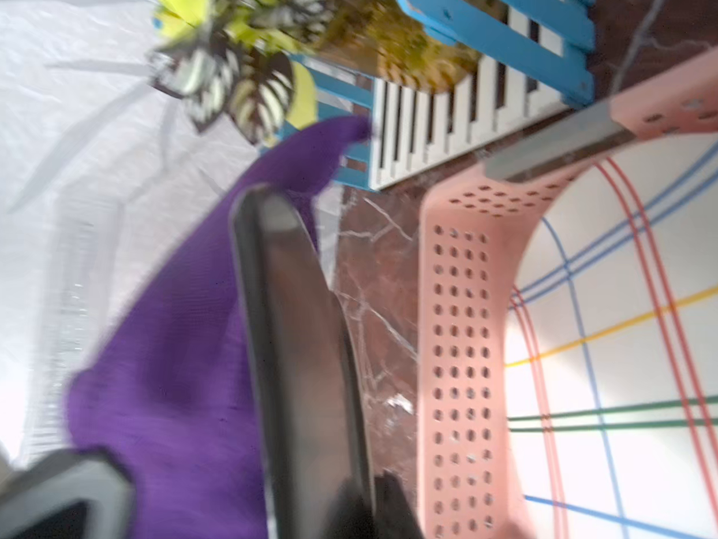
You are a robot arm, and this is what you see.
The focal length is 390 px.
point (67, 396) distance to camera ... 122 mm
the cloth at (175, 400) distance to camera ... 114 mm
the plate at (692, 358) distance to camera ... 174 mm
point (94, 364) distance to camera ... 122 mm
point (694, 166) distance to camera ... 172 mm
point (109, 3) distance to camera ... 530 mm
